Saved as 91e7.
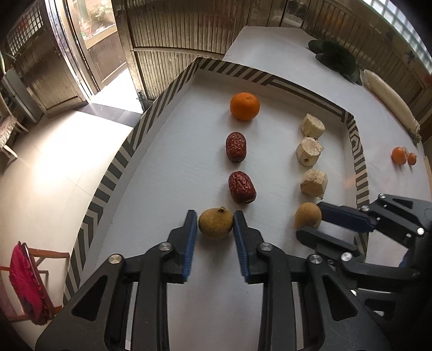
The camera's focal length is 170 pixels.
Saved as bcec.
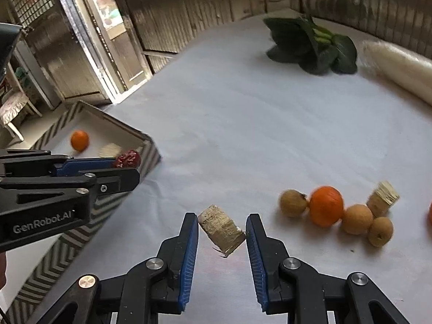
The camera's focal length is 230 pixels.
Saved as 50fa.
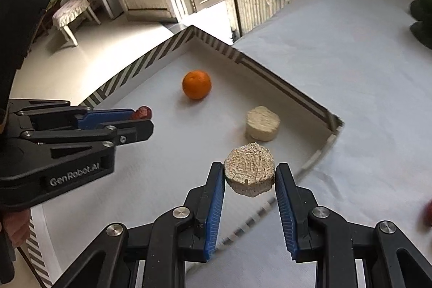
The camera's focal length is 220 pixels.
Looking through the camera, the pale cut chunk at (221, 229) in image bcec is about 0.11 metres away.
